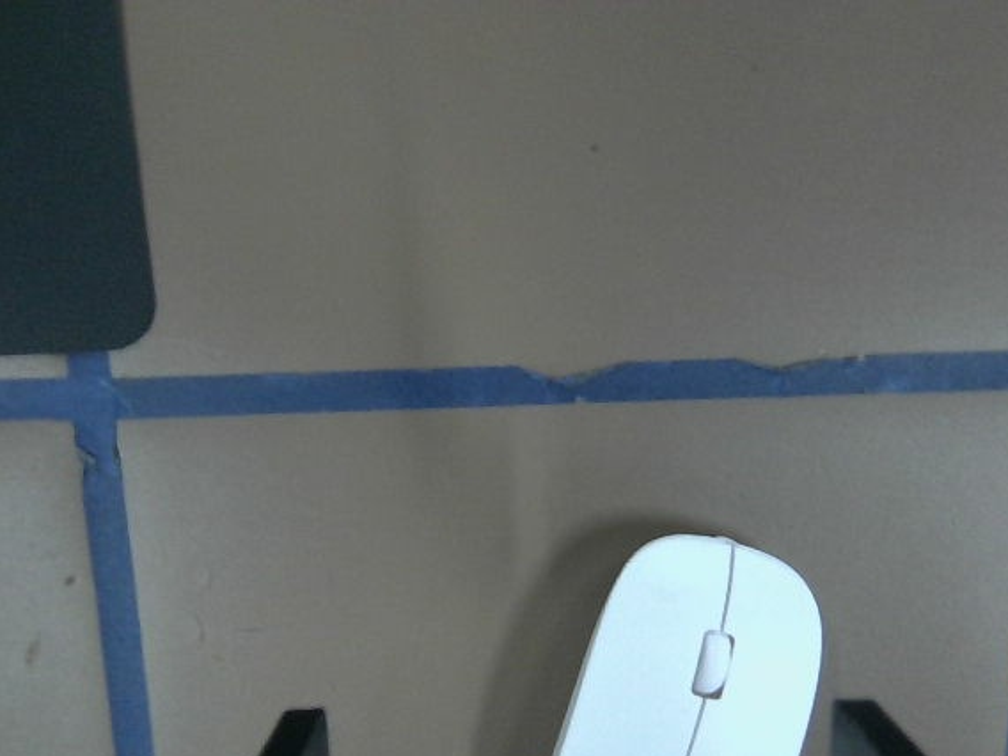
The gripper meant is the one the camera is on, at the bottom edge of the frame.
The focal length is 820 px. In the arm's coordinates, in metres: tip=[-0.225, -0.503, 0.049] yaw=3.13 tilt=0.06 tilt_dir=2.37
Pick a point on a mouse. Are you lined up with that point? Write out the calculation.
Mouse: pixel (677, 753)
Where the gripper would land: (552, 627)
Gap right in the picture: about 0.027 m
Gap up in the picture: about -0.024 m
Picture right, in the arm's axes = (cos(yaw), sin(yaw)) = (cos(3.13), sin(3.13)) = (-1.000, 0.012)
Picture up, in the arm's axes = (-sin(yaw), cos(yaw)) = (-0.012, -1.000)
Move = gap right * picture right + gap up * picture up = 0.027 * (-1.000, 0.012) + (-0.024) * (-0.012, -1.000) = (-0.027, 0.024) m
Goal = tip + move = (-0.225, -0.503) + (-0.027, 0.024) = (-0.252, -0.479) m
Distance to move = sqrt((-0.027)^2 + 0.024^2) = 0.036 m
Lined up (within 0.02 m)? 0.036 >= 0.02, so no
